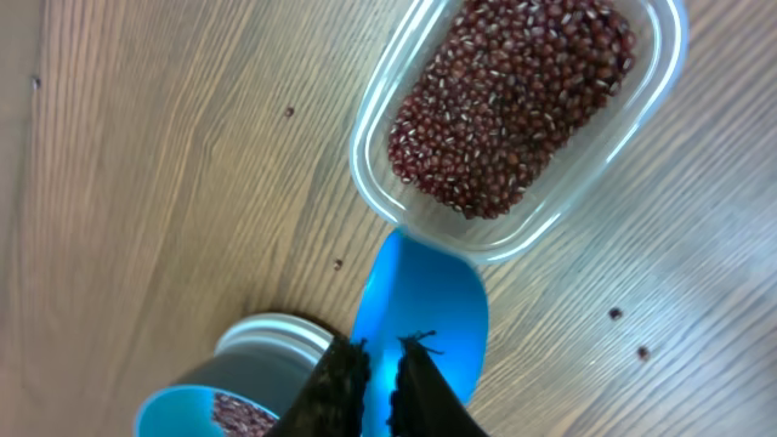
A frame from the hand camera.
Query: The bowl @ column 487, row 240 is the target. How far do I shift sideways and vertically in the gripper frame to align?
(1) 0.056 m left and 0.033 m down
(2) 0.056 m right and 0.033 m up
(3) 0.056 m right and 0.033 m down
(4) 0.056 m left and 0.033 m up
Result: (3)
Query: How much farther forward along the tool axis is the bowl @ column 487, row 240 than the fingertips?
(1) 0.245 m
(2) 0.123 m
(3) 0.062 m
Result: (2)
